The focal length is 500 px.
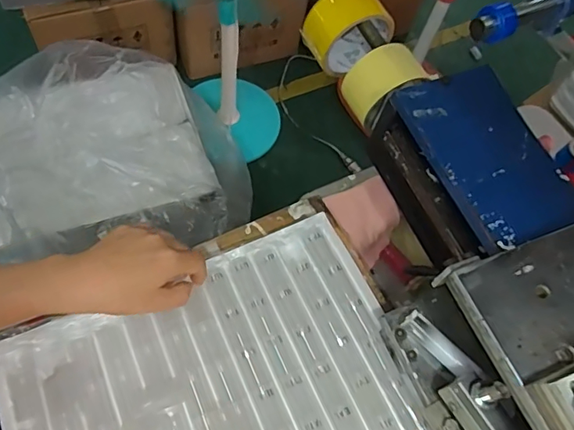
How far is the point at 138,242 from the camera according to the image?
15.51 inches

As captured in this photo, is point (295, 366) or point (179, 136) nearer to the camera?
point (295, 366)

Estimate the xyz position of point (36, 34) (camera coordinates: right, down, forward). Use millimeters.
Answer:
(-598, -432, 1132)

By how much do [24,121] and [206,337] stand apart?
0.532 meters

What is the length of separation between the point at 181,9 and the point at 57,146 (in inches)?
21.09

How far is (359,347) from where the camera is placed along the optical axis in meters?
0.451

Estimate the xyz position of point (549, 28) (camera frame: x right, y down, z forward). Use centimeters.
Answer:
(16.9, -12.1, 33.5)

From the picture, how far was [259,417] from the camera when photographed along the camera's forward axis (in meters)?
0.417

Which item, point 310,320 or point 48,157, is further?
point 48,157

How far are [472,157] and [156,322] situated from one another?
0.307 m

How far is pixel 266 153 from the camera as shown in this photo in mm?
1303

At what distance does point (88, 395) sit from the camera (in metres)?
0.404

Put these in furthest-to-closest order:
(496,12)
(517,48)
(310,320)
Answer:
1. (517,48)
2. (310,320)
3. (496,12)

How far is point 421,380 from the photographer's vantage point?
42.6 centimetres

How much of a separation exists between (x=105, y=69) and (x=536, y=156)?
742mm

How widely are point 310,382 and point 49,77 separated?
718mm

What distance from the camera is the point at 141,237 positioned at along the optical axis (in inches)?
15.73

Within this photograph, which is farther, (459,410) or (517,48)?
(517,48)

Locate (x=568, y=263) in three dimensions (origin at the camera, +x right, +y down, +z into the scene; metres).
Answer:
(0.195, 0.033, 0.364)

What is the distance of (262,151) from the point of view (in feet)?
4.264

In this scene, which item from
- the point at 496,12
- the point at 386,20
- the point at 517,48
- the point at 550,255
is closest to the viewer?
the point at 496,12

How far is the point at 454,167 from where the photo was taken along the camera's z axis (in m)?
0.414

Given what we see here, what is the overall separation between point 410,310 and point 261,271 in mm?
138
